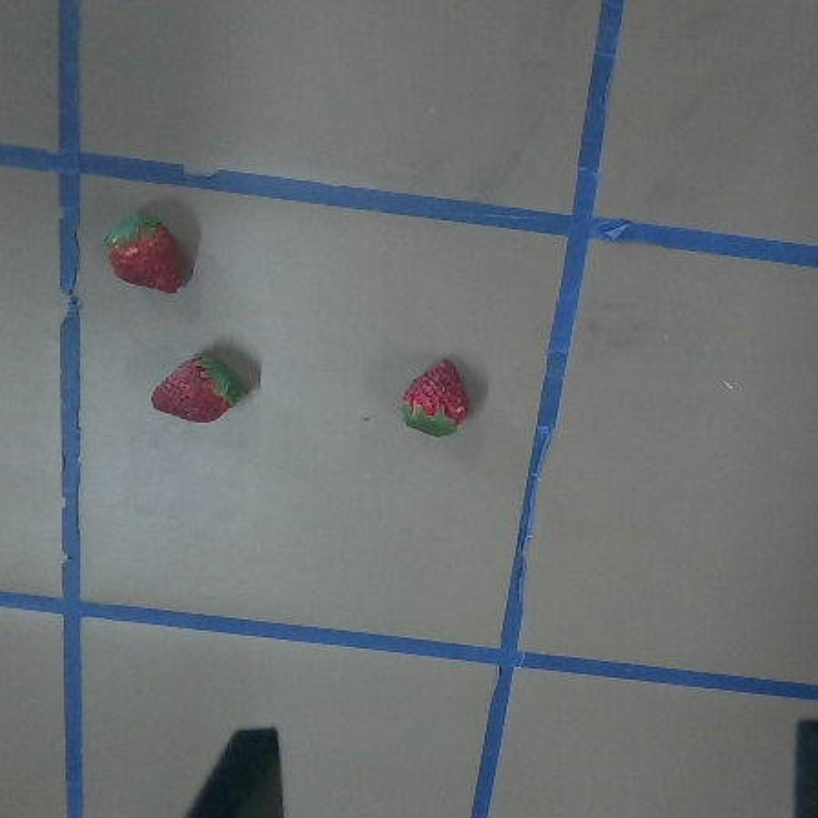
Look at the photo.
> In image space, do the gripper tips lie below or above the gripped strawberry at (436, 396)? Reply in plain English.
In the photo, the gripper tips are below the gripped strawberry at (436, 396).
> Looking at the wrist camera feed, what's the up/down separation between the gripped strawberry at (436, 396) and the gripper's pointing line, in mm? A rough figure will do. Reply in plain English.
Looking through the wrist camera, the vertical separation between the gripper's forward line and the gripped strawberry at (436, 396) is 53 mm up.
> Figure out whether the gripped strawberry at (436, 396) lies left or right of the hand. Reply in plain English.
To center on the gripped strawberry at (436, 396), the arm must translate left.
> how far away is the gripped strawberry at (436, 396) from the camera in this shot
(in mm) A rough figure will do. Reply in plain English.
From where the picture was taken, the gripped strawberry at (436, 396) is about 399 mm away.
